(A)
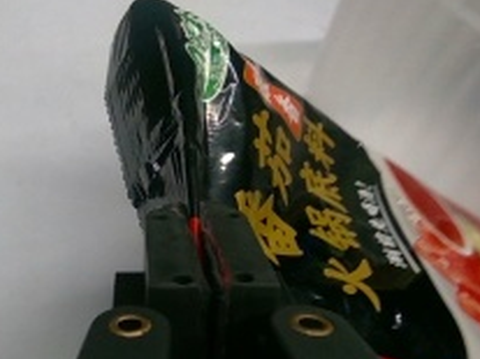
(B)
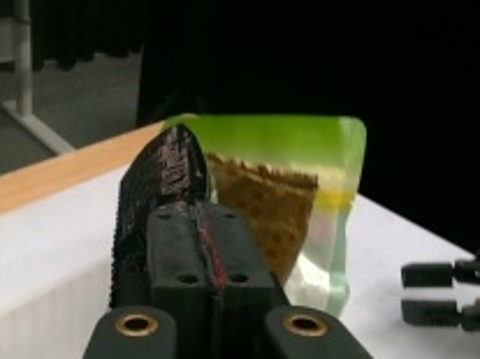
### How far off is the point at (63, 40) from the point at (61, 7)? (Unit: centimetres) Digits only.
14.8

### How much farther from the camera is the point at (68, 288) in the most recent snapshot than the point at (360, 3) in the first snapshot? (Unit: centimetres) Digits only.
4.2

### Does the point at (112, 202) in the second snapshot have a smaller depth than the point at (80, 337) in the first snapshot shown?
No.

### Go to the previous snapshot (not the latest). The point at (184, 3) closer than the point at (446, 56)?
No.

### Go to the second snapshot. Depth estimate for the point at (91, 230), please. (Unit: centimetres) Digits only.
47.6

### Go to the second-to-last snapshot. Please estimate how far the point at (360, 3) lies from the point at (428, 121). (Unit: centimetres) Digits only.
6.7

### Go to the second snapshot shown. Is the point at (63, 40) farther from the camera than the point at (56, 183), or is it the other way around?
point at (63, 40)

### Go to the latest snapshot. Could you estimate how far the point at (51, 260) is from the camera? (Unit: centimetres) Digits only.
42.9

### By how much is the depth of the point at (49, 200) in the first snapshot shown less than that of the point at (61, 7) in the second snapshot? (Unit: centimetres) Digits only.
197.0

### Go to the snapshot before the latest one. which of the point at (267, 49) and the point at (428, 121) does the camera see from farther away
point at (267, 49)

